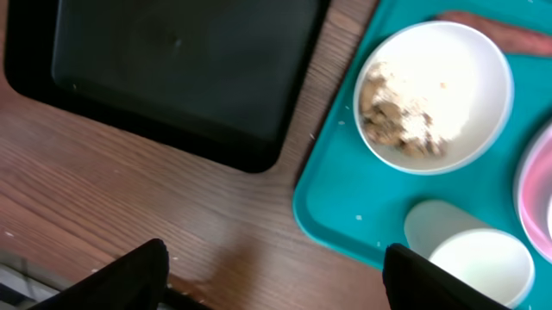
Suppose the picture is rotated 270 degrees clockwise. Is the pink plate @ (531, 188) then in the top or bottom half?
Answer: Top.
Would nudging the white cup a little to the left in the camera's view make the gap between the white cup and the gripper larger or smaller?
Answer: Smaller.
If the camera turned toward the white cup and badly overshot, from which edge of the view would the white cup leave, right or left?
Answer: Left.
